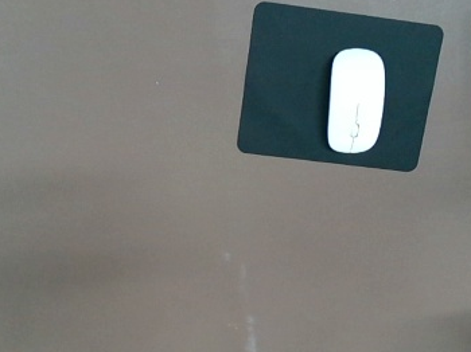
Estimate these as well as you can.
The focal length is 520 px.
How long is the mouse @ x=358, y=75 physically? 0.111 m.
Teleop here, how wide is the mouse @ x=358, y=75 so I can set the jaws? 0.058 m.
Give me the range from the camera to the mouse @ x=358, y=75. 0.552 m.
